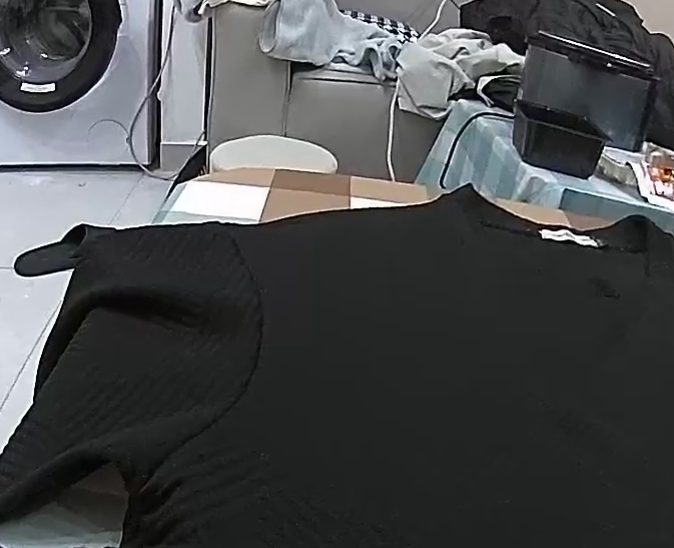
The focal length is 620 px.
The estimated depth of the point at [504, 244] from the camera is 0.45 m.
The camera is separated from the point at [51, 132] by 1.91 m.
In this image, the depth of the point at [647, 382] is roughly 0.33 m.
The distance between the lens and the point at [218, 26] is 1.54 m.
Relative to the camera, the point at [460, 106] sits at a depth of 1.50 m.
